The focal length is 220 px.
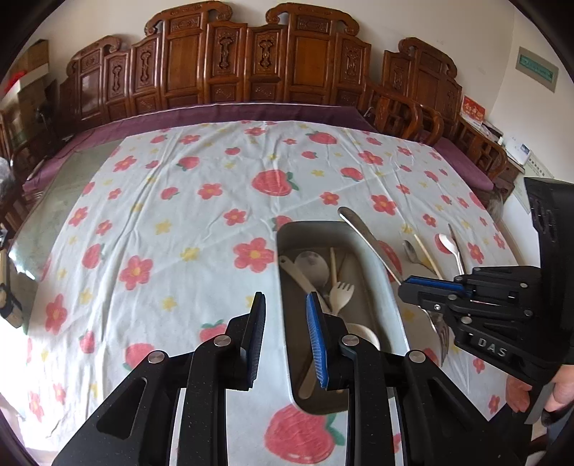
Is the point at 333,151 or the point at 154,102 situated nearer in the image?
the point at 333,151

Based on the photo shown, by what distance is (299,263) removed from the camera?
27.5 centimetres

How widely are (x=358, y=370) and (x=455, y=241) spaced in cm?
43.3

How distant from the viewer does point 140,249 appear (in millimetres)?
275

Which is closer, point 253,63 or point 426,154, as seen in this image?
point 426,154

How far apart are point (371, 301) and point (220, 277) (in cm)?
19.2

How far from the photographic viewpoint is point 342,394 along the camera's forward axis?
0.191 m

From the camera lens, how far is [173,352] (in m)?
0.200

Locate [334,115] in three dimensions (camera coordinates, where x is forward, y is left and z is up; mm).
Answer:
(954, -242, 646)

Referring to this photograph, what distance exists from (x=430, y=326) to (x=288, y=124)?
23.06 inches

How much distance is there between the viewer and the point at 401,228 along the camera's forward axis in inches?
13.88

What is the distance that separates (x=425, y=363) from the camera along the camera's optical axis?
0.199ft

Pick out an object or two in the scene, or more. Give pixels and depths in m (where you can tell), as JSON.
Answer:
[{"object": "tray", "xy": [287, 232], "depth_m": 0.264}, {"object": "fork", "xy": [362, 232]}]

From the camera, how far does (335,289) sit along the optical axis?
256 mm

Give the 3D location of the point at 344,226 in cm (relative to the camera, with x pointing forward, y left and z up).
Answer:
(27.1, -7.3, 2.2)

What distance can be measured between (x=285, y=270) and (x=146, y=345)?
0.632 ft

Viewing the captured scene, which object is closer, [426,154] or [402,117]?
[426,154]

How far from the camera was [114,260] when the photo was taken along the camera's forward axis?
257 millimetres
